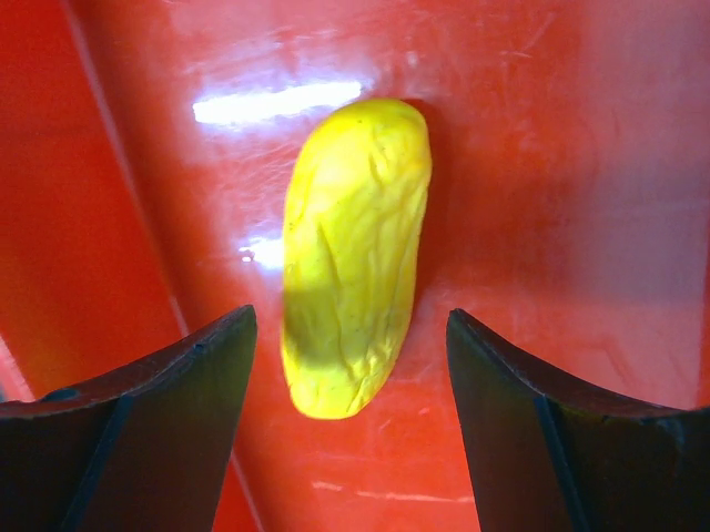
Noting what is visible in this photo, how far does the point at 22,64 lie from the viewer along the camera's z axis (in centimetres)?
15.0

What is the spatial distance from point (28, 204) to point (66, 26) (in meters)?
0.072

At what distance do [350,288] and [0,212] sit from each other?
11.7 cm

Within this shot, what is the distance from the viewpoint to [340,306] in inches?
5.53

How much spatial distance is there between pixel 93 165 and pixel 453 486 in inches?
8.69

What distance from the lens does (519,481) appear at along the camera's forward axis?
0.077m

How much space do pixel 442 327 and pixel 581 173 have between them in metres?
0.081

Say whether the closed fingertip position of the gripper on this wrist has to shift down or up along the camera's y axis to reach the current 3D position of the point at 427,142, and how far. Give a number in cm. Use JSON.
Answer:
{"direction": "up", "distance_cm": 5.6}

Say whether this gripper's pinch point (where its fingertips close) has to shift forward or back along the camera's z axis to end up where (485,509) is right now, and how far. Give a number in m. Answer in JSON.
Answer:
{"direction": "back", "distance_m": 0.050}

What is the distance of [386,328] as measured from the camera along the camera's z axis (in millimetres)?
148

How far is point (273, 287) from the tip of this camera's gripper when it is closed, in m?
0.061

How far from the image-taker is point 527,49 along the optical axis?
0.468ft

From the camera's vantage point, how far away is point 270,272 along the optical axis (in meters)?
0.195

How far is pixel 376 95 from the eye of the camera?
0.158 m

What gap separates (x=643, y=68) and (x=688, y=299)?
85 millimetres

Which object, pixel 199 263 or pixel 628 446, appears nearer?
pixel 628 446

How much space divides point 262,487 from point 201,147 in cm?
19.0

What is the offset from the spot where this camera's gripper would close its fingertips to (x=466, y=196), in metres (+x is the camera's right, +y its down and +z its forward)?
(0.044, -0.044, 0.015)

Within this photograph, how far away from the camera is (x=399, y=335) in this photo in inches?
6.12

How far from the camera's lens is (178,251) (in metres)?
0.201

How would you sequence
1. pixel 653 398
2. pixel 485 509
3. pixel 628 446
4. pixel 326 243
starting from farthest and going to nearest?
pixel 653 398, pixel 326 243, pixel 485 509, pixel 628 446

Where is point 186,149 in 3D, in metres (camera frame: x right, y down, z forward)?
(-0.074, -0.048, 0.182)

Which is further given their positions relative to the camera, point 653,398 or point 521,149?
point 653,398

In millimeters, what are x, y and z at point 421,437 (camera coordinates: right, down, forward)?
(28, 84, 211)

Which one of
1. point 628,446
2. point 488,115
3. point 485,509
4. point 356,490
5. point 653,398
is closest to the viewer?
point 628,446

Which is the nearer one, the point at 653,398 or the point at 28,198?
the point at 28,198

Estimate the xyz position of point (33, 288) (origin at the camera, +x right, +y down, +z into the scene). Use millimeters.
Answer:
(-114, 9, 149)
